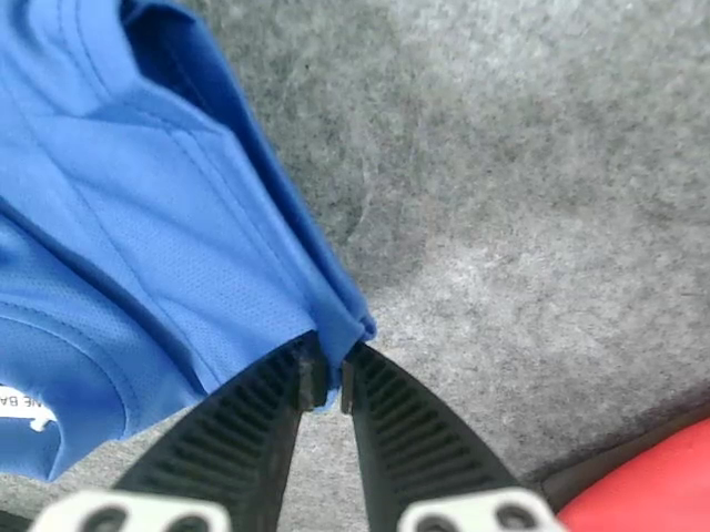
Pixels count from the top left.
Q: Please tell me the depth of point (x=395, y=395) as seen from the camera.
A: 10.9 cm
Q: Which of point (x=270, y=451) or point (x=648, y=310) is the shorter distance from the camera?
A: point (x=270, y=451)
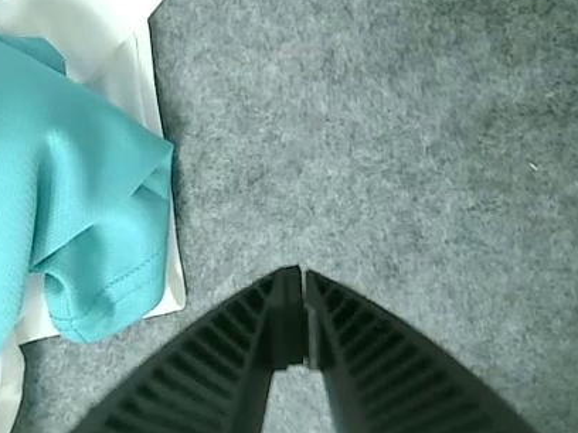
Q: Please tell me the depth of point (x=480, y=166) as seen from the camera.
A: 23.7 cm
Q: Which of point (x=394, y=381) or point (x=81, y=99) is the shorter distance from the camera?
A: point (x=394, y=381)
